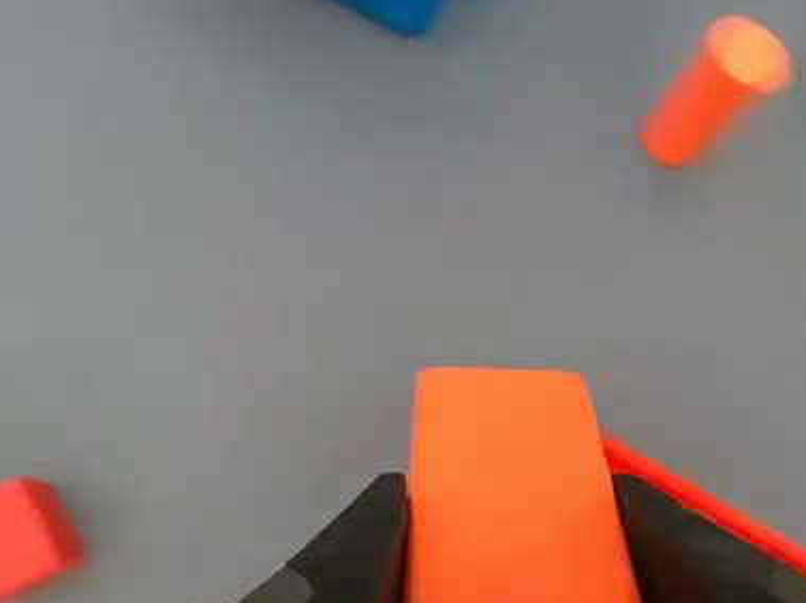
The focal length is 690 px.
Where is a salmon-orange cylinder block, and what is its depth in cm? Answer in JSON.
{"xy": [738, 71], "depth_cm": 26.0}
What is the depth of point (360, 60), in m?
0.309
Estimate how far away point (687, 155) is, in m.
0.310
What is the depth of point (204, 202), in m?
0.285
